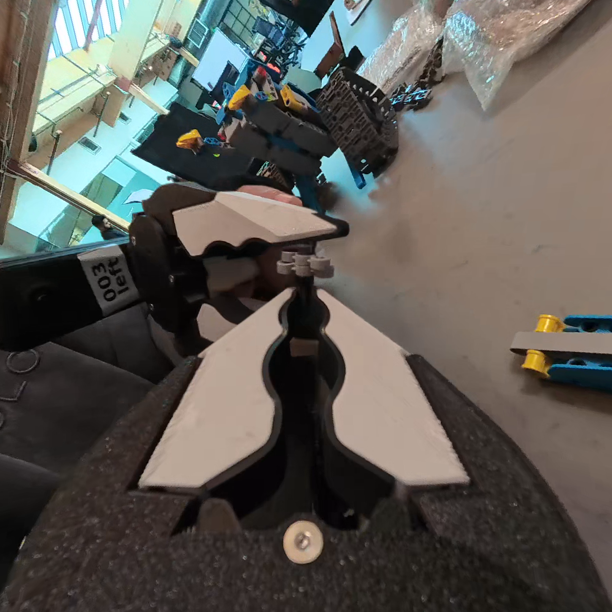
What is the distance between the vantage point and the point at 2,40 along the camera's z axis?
423.5cm

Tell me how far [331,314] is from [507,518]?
0.234 ft

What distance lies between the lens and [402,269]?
0.833 ft

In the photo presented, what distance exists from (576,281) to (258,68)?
1.004ft

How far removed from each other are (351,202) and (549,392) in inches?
11.37

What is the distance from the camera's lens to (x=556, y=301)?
15.5cm

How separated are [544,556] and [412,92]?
426 millimetres

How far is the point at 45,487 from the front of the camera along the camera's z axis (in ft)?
0.751

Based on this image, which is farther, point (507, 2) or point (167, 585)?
point (507, 2)

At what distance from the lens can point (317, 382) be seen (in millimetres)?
266

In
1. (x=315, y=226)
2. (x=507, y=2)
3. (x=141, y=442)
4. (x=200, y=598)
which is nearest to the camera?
(x=200, y=598)

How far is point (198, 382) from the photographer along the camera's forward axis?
8.5 cm

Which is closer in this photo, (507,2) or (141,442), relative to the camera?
(141,442)

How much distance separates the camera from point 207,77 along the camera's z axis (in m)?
4.703

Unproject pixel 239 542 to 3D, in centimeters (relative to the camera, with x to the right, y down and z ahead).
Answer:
(-1.0, 3.6, 5.0)

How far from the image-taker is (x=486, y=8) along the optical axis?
0.835 ft

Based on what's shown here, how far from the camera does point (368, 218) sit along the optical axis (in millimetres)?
332

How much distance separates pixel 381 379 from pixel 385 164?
0.325 m

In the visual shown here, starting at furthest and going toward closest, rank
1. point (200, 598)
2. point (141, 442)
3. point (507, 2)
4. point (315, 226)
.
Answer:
point (507, 2)
point (315, 226)
point (141, 442)
point (200, 598)

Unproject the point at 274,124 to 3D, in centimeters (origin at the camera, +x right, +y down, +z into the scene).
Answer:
(-3.0, -17.4, 33.9)

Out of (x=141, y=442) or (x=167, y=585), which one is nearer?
(x=167, y=585)

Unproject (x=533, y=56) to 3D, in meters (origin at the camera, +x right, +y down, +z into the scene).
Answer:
(0.164, -0.179, 0.255)

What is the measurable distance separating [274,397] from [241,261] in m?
0.138
